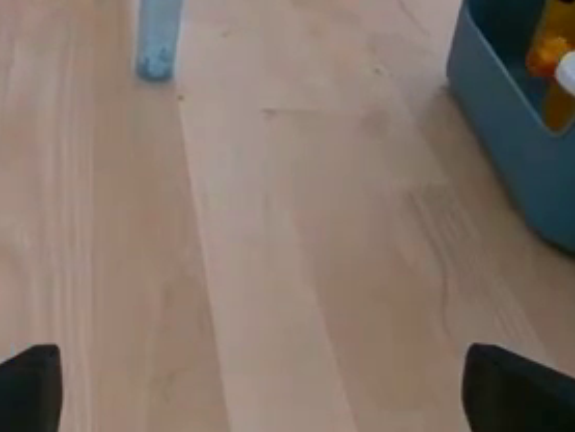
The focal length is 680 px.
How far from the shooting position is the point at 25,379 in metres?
0.086

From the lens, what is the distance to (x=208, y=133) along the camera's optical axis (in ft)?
1.176

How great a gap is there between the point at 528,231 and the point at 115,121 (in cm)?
21.8

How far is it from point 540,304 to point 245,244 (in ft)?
0.441

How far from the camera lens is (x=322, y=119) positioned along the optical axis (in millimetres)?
392

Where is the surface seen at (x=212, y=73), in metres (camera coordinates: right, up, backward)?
(-0.046, 0.084, -0.404)

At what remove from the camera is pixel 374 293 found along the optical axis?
298mm

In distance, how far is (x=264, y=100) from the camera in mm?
394

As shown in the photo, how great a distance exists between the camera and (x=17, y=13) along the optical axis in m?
0.412

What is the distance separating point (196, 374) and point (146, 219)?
0.085 metres

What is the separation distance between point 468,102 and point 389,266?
14.5cm

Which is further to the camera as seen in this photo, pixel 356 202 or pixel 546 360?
pixel 356 202

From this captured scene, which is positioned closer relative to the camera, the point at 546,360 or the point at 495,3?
the point at 546,360

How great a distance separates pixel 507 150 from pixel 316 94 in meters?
0.113

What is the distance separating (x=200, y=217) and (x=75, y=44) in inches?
6.39

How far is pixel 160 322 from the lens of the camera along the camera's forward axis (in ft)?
0.847

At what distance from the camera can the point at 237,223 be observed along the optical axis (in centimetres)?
31.2

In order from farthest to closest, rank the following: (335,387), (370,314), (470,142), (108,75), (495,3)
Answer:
(495,3) > (470,142) > (108,75) > (370,314) > (335,387)

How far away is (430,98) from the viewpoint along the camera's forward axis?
17.13 inches

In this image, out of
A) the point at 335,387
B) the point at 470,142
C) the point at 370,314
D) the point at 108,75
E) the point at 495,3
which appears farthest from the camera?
the point at 495,3

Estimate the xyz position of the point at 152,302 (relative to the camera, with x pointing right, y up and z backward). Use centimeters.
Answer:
(-5.5, -3.5, -26.5)

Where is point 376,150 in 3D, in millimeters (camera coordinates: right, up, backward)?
(47, 35, -380)

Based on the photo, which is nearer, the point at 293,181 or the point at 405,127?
the point at 293,181
